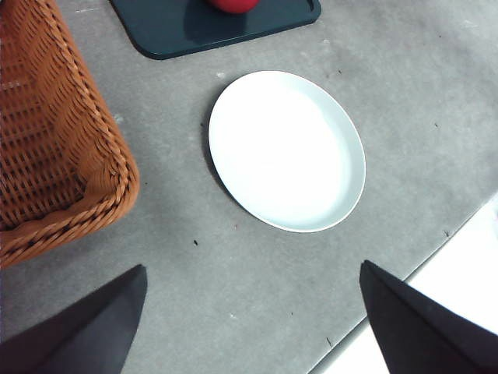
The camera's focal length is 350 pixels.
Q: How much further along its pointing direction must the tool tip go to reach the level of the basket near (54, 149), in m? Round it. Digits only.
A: 0.18
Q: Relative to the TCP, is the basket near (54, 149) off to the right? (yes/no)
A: no
